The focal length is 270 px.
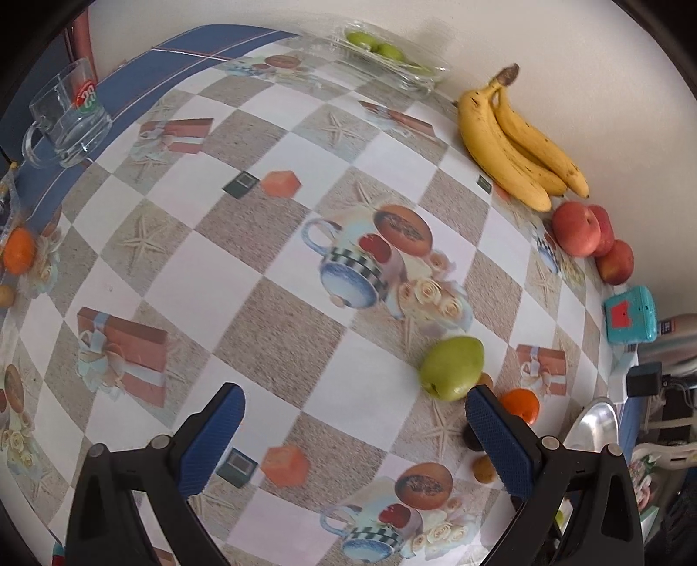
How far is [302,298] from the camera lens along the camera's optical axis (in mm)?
174

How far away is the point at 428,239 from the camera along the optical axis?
0.21m

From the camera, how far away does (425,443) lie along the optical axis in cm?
17.1

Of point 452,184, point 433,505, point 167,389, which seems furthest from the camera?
point 452,184

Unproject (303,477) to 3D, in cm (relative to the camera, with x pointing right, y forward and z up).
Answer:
(-3.2, 14.5, -11.0)

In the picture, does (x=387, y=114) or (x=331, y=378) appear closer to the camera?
(x=331, y=378)

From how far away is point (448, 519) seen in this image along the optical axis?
0.521ft

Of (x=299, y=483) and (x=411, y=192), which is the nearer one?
(x=299, y=483)

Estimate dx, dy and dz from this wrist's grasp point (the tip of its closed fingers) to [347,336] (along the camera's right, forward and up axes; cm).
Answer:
(-0.4, 4.5, 1.5)

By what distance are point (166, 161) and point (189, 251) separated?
0.339 ft

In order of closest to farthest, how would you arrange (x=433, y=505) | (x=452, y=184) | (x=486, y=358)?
(x=433, y=505)
(x=486, y=358)
(x=452, y=184)

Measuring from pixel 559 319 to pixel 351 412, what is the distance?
25.0 cm

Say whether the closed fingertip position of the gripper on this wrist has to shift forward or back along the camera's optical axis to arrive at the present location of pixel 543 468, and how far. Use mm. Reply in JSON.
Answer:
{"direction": "back", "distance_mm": 78}

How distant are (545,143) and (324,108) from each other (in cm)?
27.0

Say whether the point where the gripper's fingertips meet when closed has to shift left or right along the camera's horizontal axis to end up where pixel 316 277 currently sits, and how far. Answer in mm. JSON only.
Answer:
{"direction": "left", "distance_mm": 25}

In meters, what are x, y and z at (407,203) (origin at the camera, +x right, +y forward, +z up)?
(0.047, 0.212, 0.088)

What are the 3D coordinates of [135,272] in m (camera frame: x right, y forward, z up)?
(-0.157, 0.145, 0.025)

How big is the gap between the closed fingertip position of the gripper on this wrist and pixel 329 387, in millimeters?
41

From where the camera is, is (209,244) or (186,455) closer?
(186,455)

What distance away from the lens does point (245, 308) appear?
16.2cm

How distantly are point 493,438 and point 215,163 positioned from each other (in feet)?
0.84

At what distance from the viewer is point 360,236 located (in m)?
0.20

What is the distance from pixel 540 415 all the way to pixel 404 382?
0.16 metres

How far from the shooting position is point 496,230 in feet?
0.77

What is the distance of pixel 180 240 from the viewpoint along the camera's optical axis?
0.16 meters

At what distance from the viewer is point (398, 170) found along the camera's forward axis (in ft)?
0.72

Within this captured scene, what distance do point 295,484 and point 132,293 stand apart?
6.77 inches
